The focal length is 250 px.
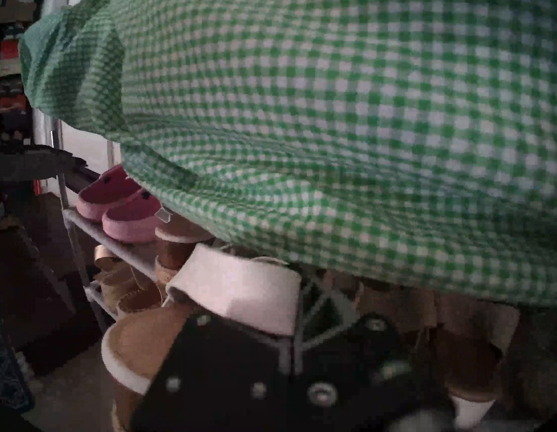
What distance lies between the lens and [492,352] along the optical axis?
16.0 cm

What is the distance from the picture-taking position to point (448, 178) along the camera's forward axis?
0.070 meters

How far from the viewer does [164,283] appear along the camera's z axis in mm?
252

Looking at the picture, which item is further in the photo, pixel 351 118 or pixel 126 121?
pixel 126 121

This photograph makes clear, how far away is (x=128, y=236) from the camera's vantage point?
0.332 m

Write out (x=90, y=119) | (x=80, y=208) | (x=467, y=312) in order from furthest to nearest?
(x=80, y=208)
(x=90, y=119)
(x=467, y=312)

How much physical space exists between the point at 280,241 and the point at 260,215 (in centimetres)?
1.5

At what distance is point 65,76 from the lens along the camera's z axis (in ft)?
0.644

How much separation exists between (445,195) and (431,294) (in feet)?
0.436

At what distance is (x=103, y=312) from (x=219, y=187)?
1.920 ft

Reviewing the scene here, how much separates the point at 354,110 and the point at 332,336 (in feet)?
0.229

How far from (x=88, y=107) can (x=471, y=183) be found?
0.888 feet

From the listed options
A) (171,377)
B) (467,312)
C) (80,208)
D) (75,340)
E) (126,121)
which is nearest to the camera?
(171,377)

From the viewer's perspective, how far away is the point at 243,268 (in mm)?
102

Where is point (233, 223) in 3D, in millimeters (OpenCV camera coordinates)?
(-21, 3, 117)

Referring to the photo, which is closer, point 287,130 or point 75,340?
point 287,130

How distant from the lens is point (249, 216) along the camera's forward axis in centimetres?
11.4

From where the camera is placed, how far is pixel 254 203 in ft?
0.389

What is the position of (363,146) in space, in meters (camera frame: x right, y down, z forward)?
(0.028, -0.023, 0.078)

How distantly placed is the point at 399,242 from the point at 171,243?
0.688 ft

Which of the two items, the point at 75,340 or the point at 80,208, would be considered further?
the point at 75,340

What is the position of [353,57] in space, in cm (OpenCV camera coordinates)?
(2.3, -4.9, 7.0)

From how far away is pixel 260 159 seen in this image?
112 millimetres
